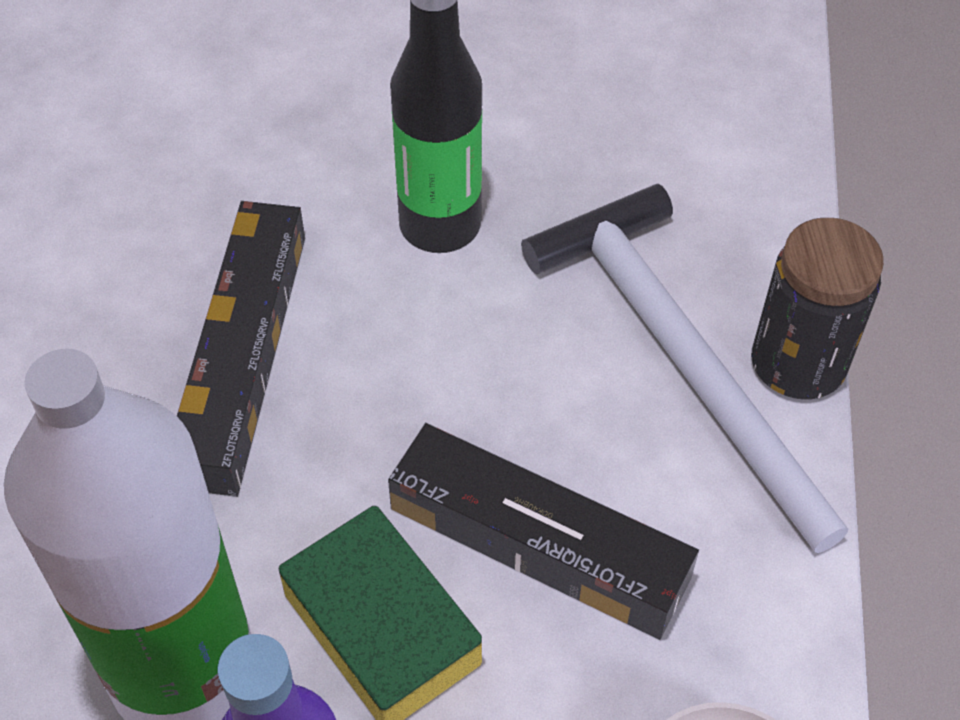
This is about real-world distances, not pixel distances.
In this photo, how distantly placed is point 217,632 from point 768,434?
0.373 m

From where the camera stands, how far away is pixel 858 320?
2.961ft

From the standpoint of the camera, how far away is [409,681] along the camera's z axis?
0.822m

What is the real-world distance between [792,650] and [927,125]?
158.3 cm

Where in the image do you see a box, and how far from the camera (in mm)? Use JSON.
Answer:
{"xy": [241, 340], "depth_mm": 955}

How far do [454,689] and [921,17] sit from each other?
1.880 m

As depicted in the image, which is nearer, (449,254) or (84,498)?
(84,498)

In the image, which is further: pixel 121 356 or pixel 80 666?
pixel 121 356

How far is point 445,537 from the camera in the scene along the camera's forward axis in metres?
0.916

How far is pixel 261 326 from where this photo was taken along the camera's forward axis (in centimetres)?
96.2

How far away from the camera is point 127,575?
0.669 m

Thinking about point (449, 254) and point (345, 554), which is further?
point (449, 254)

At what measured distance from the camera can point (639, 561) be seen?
0.862 metres

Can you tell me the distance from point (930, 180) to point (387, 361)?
145.3 cm

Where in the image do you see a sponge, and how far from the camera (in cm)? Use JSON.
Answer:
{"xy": [381, 615], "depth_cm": 84.4}

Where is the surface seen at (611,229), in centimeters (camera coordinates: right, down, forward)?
(9.2, -9.2, 102.4)

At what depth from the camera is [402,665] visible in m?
0.827

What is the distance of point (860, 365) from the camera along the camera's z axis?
2017 millimetres

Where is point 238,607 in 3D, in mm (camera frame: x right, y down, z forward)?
(-132, 135, 798)
